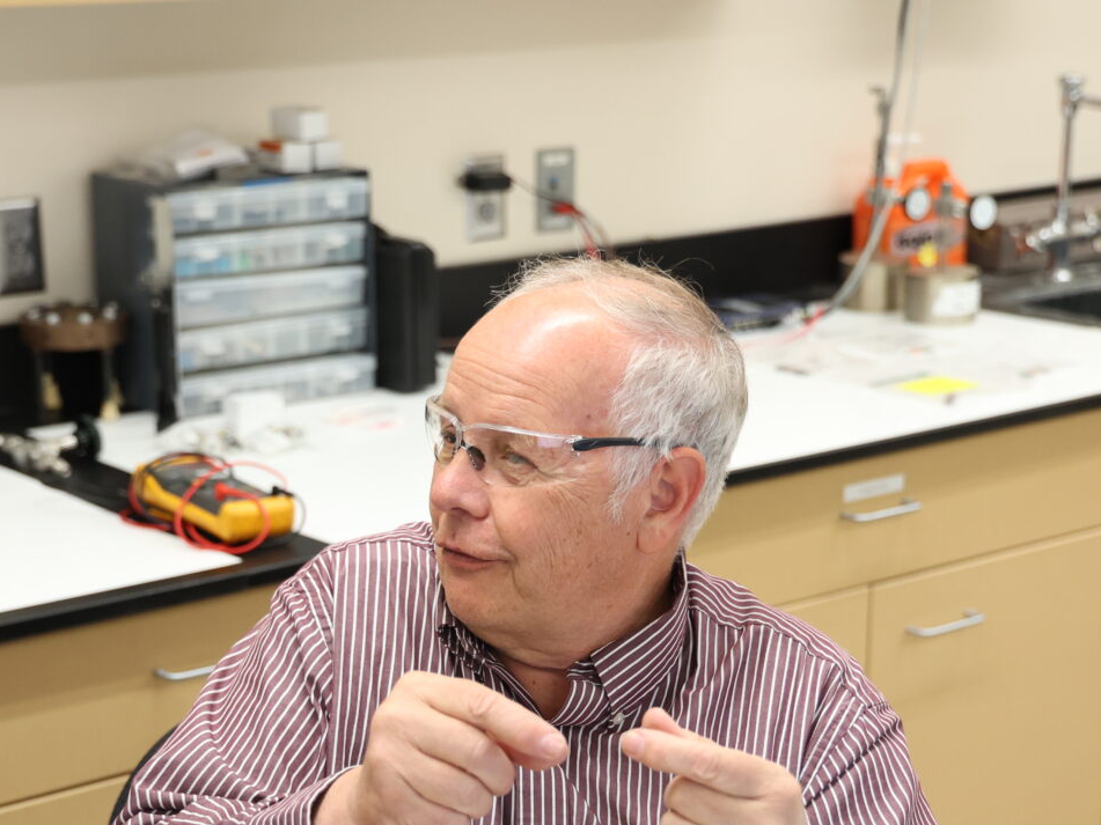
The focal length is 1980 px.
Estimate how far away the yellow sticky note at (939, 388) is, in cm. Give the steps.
Edges: (894, 386), (975, 386)
Physical size: about 12.0 cm
Size in pixels = 975 - 894 = 81 px
Distance from the camera = focal length * physical size / size in pixels = 1980 * 12.0 / 81 = 293.3 cm
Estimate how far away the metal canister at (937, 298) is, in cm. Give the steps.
Edges: (903, 295), (981, 295)
Physical size: about 13.3 cm
Size in pixels = 981 - 903 = 78 px
Distance from the camera = focal length * physical size / size in pixels = 1980 * 13.3 / 78 = 337.6 cm
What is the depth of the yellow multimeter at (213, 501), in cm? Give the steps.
Edges: (132, 472), (291, 532)
Physical size: about 18.9 cm
Size in pixels = sqrt((291 - 132)^2 + (532 - 472)^2) = 170 px
Distance from the camera = focal length * physical size / size in pixels = 1980 * 18.9 / 170 = 220.1 cm
